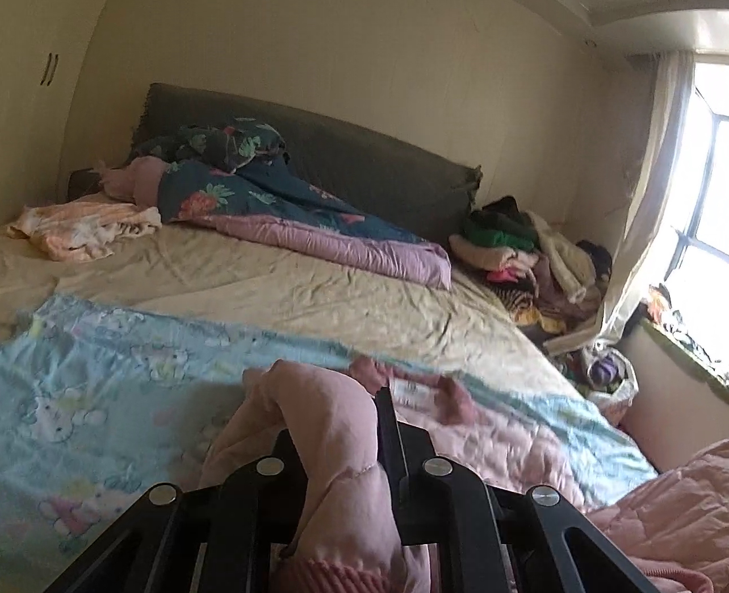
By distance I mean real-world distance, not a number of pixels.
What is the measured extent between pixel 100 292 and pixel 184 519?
721 millimetres

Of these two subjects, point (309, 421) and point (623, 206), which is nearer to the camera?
point (309, 421)

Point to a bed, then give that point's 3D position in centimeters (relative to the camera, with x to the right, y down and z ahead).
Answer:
[217, 272], at (-38.9, -6.7, 87.0)

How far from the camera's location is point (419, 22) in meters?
1.827

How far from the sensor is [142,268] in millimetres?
748

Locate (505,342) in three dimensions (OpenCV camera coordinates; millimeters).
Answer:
(465, 146, 1080)

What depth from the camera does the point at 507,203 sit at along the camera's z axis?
202.8 centimetres

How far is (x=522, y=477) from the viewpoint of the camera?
40.5 cm

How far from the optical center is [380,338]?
32.49 inches

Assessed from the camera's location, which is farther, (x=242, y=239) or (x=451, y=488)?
(x=242, y=239)

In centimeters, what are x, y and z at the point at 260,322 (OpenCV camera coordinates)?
(-21.2, 5.2, 69.6)

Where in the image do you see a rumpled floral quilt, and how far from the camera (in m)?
(296, 210), 1.288 m

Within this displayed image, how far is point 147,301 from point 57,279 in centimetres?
24.5

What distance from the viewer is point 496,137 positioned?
7.230ft

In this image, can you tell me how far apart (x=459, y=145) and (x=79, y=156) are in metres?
2.670

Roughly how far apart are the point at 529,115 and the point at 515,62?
17.08 inches

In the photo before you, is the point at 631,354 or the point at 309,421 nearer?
the point at 309,421

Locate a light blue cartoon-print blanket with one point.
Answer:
(41, 409)

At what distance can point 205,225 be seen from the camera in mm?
1168

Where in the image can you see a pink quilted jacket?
[523, 454]

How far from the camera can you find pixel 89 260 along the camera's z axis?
2.214ft
